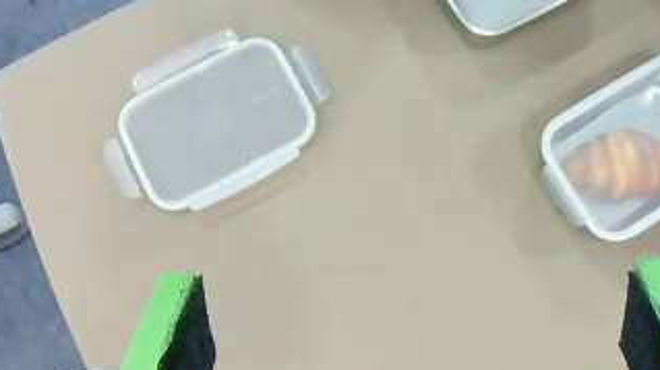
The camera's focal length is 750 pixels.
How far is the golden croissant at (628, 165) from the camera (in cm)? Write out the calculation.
Physical size ≈ 6.9 cm
Opposite edges: (625, 130), (632, 198)
Size in pixels = √((632 − 625)² + (198 − 130)²) = 68 px
Depth = focal length × physical size ÷ size in pixels = 750 × 6.9 ÷ 68 = 76.1 cm
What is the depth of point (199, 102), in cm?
74.6
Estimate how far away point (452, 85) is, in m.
0.772
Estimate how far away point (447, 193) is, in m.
0.732
